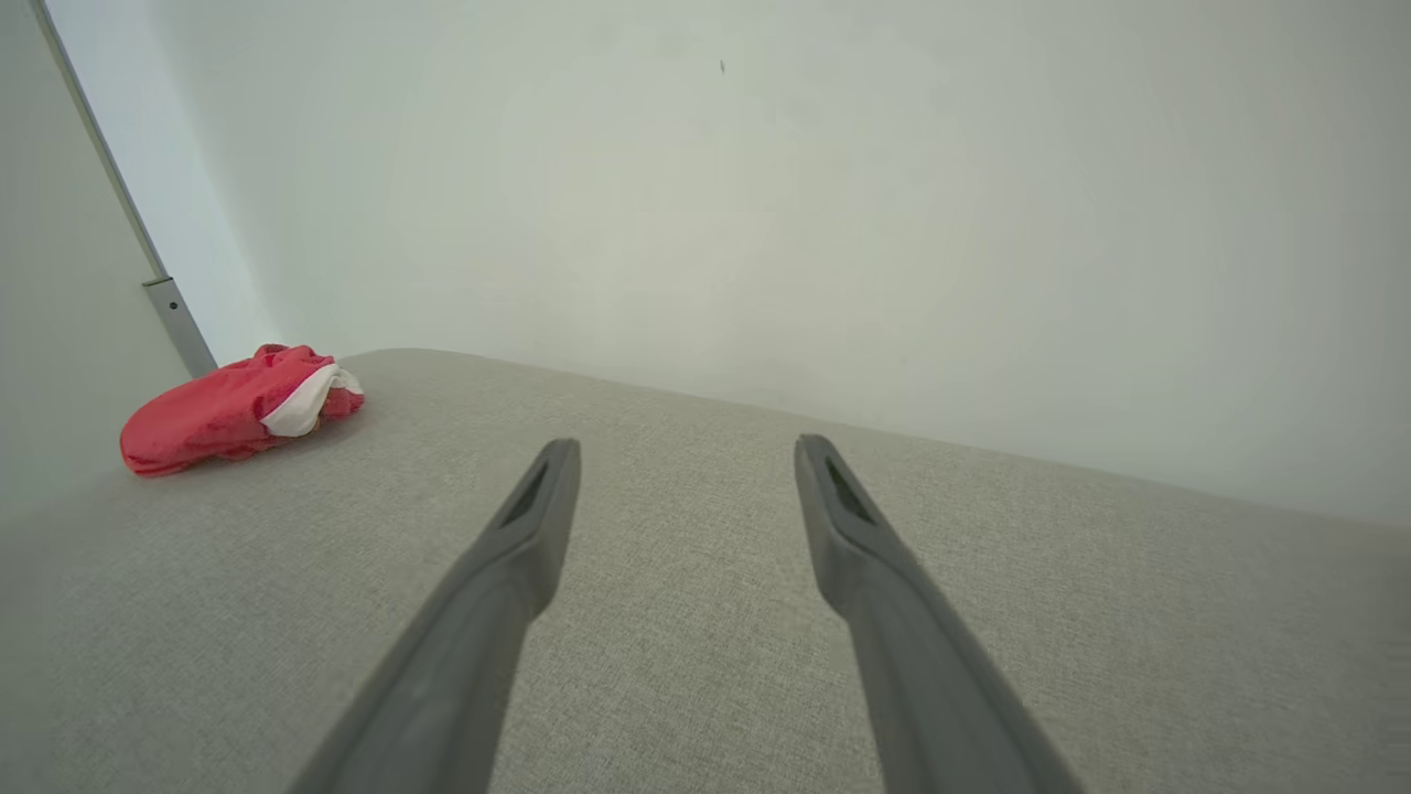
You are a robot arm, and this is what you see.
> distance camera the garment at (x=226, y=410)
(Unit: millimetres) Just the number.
348
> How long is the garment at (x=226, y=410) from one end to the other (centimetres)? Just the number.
16.7
